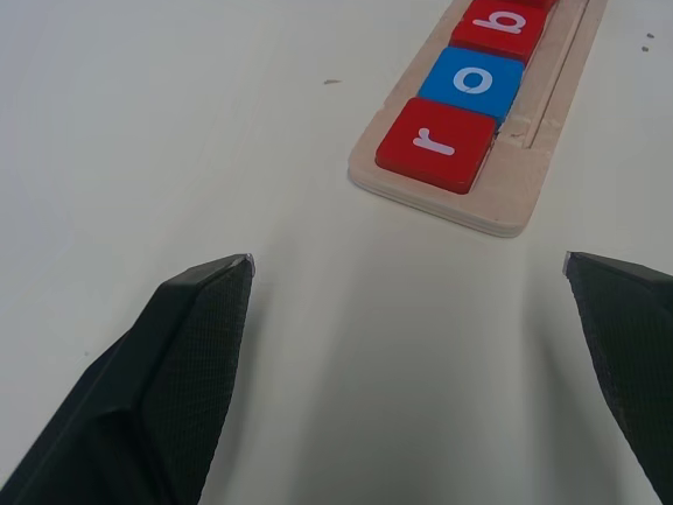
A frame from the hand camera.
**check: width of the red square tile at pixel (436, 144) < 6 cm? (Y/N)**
Y.

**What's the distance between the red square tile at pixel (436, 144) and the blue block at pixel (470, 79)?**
3.4 cm.

